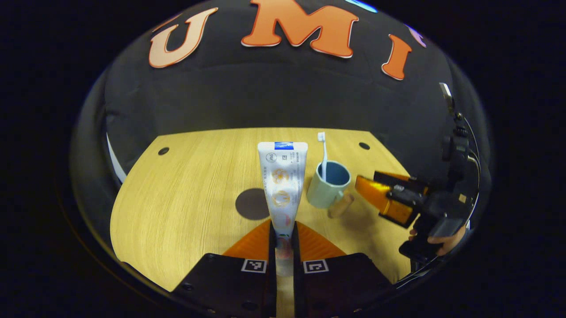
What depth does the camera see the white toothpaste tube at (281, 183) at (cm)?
I'd say 9.7 cm.
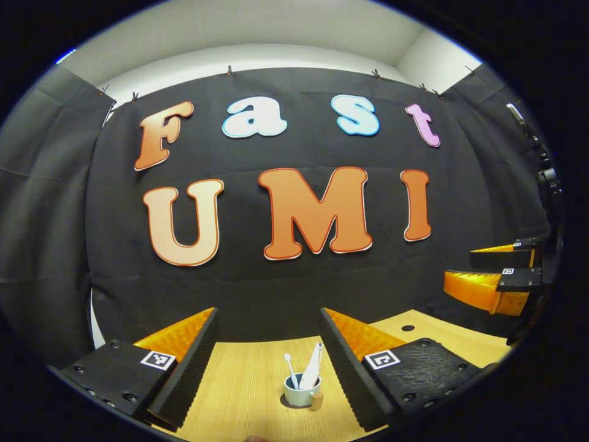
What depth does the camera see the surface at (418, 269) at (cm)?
I'd say 54.8 cm.
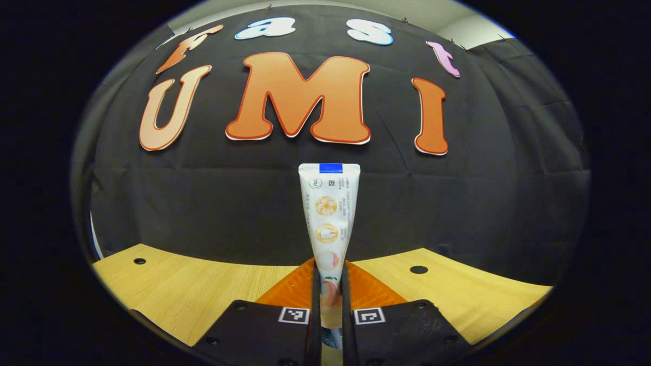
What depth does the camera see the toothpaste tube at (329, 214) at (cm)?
I'd say 9.9 cm.
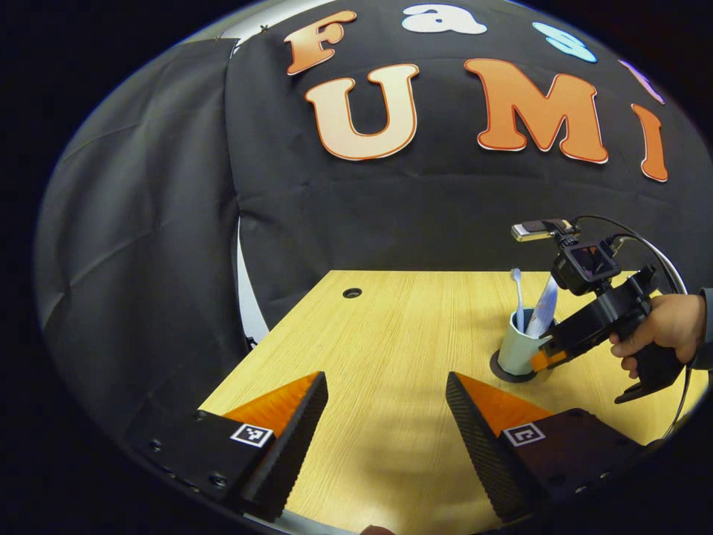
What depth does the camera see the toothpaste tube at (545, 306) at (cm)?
I'd say 23.3 cm.
